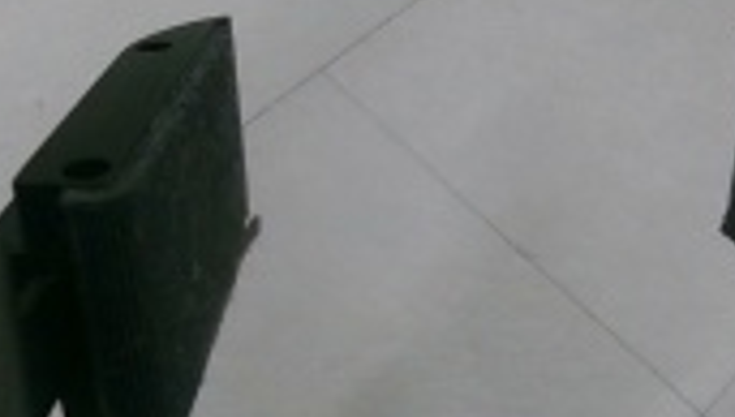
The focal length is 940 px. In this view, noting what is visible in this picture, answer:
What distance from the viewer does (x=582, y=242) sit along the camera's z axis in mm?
160

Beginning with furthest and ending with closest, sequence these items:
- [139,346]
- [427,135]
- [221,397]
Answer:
1. [427,135]
2. [221,397]
3. [139,346]

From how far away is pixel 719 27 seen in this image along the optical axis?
0.18 m

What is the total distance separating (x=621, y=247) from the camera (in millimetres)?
159

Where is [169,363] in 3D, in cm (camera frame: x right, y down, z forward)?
(-1.8, 1.4, 8.9)

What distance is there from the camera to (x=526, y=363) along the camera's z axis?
15.0 centimetres

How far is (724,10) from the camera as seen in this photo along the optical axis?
0.18 m

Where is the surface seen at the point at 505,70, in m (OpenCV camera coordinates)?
(0.027, -0.027, 0.178)

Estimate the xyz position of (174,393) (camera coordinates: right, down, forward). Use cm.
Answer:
(-1.8, 1.8, 9.1)

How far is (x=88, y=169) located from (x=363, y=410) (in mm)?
78

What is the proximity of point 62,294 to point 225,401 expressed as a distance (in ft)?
0.24

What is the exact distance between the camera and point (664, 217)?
6.35 inches

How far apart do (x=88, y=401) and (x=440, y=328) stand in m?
0.08

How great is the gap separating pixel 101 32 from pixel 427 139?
0.07m

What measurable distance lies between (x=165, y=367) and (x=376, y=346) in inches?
2.73

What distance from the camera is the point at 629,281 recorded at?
0.512 feet

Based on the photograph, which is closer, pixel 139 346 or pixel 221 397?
pixel 139 346

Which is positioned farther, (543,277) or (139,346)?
(543,277)

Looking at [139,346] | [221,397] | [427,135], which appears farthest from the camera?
[427,135]

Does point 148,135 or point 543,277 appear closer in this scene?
point 148,135

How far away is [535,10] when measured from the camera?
0.18 meters

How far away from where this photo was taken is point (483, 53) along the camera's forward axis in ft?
0.59
